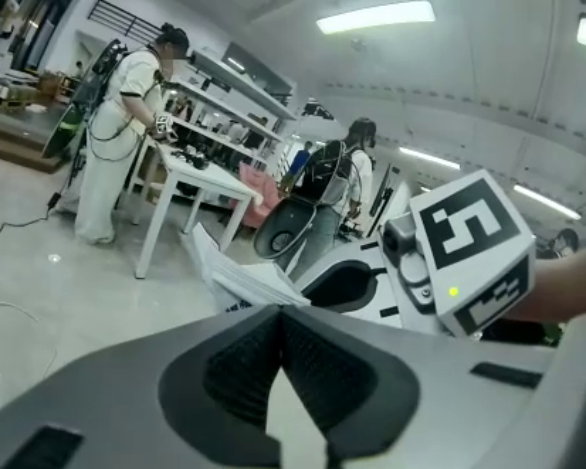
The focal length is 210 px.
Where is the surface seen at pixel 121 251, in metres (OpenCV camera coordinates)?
(-1.187, 0.154, 1.246)

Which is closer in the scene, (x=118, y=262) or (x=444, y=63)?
(x=118, y=262)

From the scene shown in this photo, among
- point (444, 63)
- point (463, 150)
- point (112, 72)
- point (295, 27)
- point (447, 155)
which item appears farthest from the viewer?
point (447, 155)

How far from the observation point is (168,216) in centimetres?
213.6

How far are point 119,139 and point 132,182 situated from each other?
4.587ft

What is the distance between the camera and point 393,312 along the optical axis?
14.2 cm

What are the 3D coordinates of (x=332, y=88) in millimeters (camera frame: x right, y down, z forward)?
(779, -2660, 3380)

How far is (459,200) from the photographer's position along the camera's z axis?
0.121 metres

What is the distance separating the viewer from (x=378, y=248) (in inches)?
7.04

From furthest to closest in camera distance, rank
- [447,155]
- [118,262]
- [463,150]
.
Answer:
[447,155] > [463,150] > [118,262]

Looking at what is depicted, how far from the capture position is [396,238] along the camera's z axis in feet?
0.473

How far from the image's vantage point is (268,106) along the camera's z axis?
2983 millimetres

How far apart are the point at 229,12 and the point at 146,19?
5544 millimetres

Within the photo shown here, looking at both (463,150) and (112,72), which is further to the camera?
(463,150)

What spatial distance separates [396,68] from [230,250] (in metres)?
3.091

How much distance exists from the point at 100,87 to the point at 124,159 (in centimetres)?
46.8

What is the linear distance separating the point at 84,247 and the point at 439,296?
5.576ft

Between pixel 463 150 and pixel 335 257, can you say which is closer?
pixel 335 257

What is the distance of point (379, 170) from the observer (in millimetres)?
5792

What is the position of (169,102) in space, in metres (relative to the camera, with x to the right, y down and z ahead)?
(-1.497, -1.578, 2.050)

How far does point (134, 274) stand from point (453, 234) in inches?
60.38

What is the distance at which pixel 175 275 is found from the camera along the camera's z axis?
1389mm

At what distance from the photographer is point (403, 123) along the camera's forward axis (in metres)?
3.573
